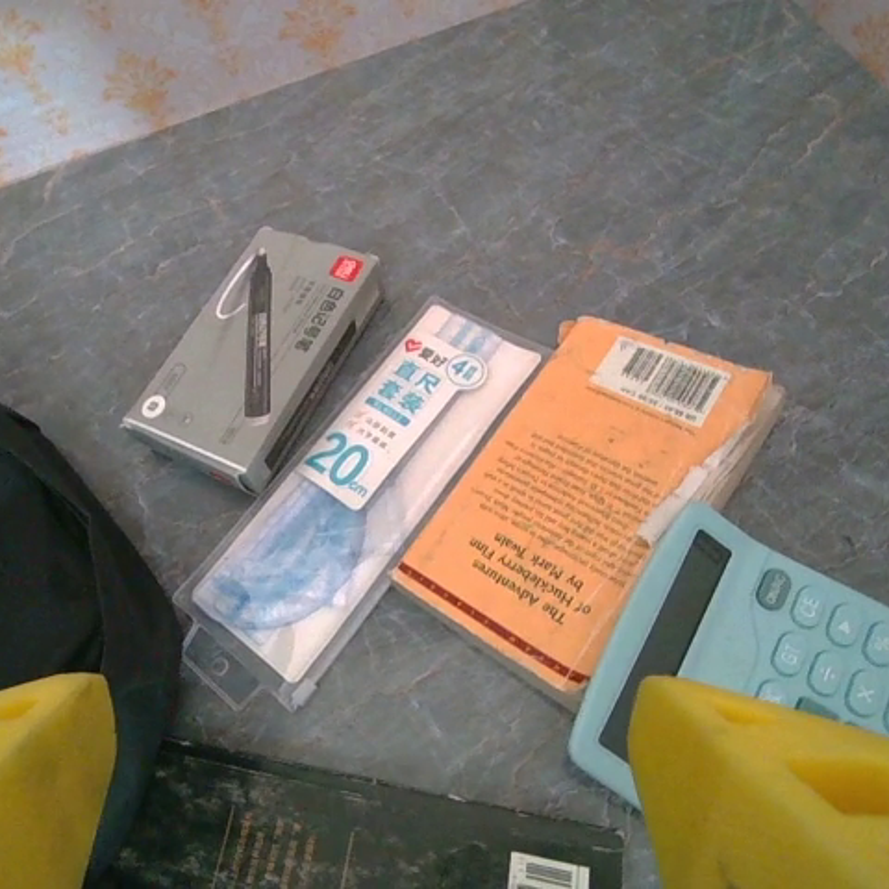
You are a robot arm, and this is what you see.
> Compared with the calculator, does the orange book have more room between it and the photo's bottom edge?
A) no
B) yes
B
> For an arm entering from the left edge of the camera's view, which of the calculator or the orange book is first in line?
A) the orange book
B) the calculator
A
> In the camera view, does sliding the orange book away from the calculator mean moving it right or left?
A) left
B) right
A
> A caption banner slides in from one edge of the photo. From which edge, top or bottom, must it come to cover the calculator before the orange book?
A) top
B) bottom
B
